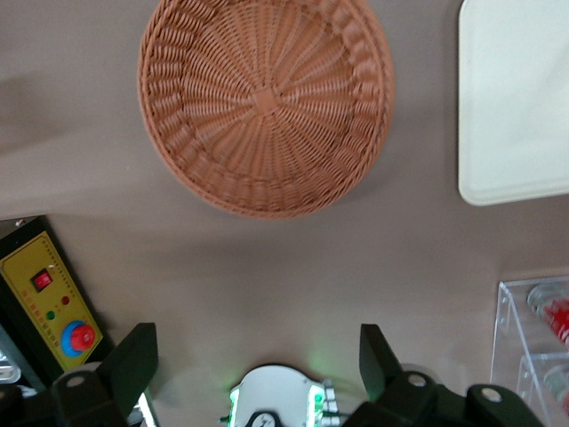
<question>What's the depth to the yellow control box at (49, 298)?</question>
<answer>about 53.5 centimeters</answer>
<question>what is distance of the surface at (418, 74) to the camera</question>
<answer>about 41.3 centimeters</answer>
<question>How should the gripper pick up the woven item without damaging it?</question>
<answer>It should grasp the item gently by its rim, using light force to avoid crushing the weave.</answer>
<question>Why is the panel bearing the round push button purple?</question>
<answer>The panel is yellow, not purple.</answer>
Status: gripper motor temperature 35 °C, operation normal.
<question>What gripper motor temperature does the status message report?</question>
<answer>The status message reports a gripper motor temperature of 35 °C.</answer>
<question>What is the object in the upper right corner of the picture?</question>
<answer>It is a flat white tray-like object with rounded corners.</answer>
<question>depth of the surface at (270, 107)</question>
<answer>about 43.4 centimeters</answer>
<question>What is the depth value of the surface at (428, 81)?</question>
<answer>about 41.6 centimeters</answer>
